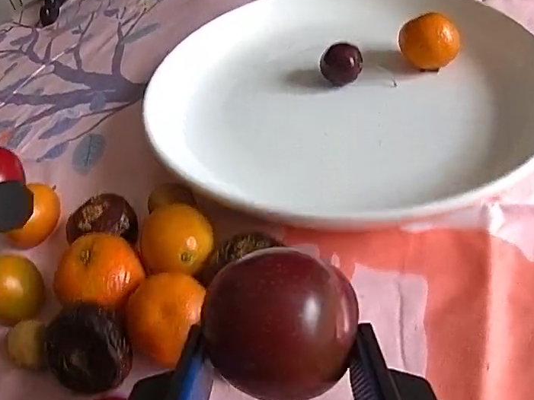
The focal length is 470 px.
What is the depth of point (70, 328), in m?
0.174
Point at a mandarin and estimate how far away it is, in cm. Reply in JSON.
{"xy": [430, 42], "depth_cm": 26.7}
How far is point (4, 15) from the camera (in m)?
1.258
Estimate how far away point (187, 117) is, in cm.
28.0
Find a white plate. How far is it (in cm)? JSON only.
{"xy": [214, 147], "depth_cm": 26.8}
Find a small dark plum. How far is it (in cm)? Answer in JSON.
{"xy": [340, 62], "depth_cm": 27.7}
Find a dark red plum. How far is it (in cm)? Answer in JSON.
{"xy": [282, 324], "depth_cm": 9.8}
